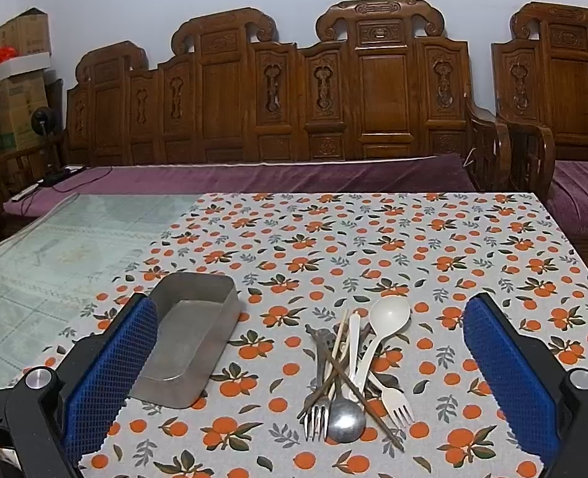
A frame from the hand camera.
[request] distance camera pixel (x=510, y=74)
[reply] roughly 123.1 centimetres
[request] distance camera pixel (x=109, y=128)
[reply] roughly 180.4 centimetres
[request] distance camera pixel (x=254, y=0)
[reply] roughly 142.5 centimetres
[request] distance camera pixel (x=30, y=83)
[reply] roughly 166.8 centimetres
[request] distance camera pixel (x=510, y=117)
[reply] roughly 127.4 centimetres
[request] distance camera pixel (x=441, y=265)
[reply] roughly 60.5 centimetres
